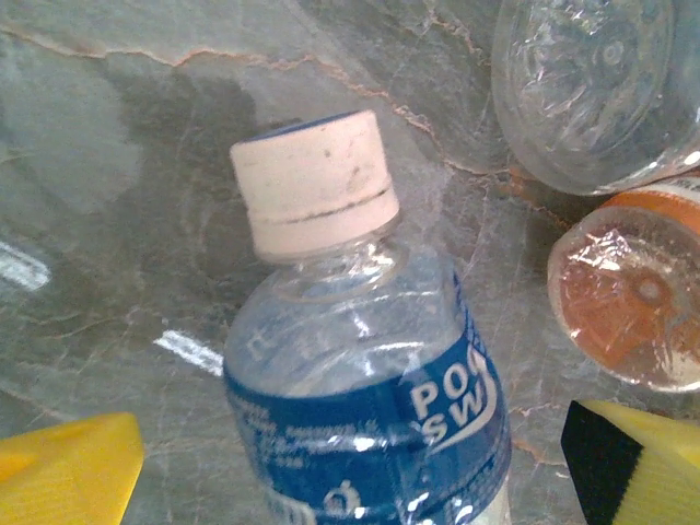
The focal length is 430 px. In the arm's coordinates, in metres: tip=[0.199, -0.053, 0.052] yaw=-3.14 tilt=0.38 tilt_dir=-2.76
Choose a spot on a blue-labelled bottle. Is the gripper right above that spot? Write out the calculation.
Blue-labelled bottle: pixel (363, 387)
Where the gripper would land: (350, 422)
Gap right in the image ≈ -0.002 m
Gap up in the image ≈ 0.019 m
Image right, in the arm's axes = (cos(yaw), sin(yaw)) = (cos(-3.14), sin(-3.14)) = (-1.000, -0.002)
Image up, in the arm's axes = (-sin(yaw), cos(yaw)) = (0.002, -1.000)
Move = gap right · image right + gap up · image up = -0.002 · (-1.000, -0.002) + 0.019 · (0.002, -1.000) = (0.002, -0.019) m
Goal = tip + move = (0.199, -0.053) + (0.002, -0.019) = (0.201, -0.072) m
Length of the move = √(0.002² + (-0.019)²) = 0.019 m
Lined up (within 0.02 m)? 0.019 < 0.02, so yes
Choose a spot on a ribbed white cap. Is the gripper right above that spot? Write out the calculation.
Ribbed white cap: pixel (302, 205)
Where the gripper would land: (350, 422)
Gap right in the image ≈ -0.008 m
Gap up in the image ≈ 0.048 m
Image right, in the arm's axes = (cos(yaw), sin(yaw)) = (cos(-3.14), sin(-3.14)) = (-1.000, -0.002)
Image up, in the arm's axes = (-sin(yaw), cos(yaw)) = (0.002, -1.000)
Move = gap right · image right + gap up · image up = -0.008 · (-1.000, -0.002) + 0.048 · (0.002, -1.000) = (0.008, -0.048) m
Goal = tip + move = (0.199, -0.053) + (0.008, -0.048) = (0.207, -0.101) m
Length of the move = √(0.008² + (-0.048)²) = 0.049 m
Lined up (within 0.02 m)? 0.049 ≥ 0.02, so no
